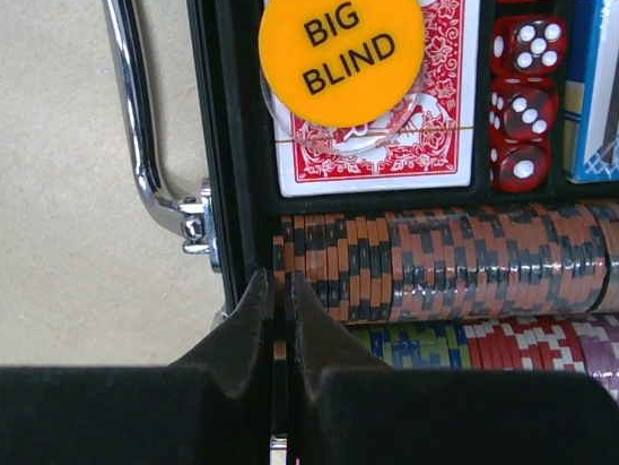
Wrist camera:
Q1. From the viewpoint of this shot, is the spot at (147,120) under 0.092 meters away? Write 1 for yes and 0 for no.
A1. 0

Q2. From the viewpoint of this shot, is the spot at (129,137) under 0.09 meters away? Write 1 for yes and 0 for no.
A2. 0

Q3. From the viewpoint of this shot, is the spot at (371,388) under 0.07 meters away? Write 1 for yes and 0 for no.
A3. 1

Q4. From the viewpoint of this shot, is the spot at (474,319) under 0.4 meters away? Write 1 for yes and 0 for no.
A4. 1

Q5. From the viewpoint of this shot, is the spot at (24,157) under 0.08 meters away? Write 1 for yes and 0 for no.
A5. 0

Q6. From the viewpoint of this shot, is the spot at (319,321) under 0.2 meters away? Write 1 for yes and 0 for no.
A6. 1

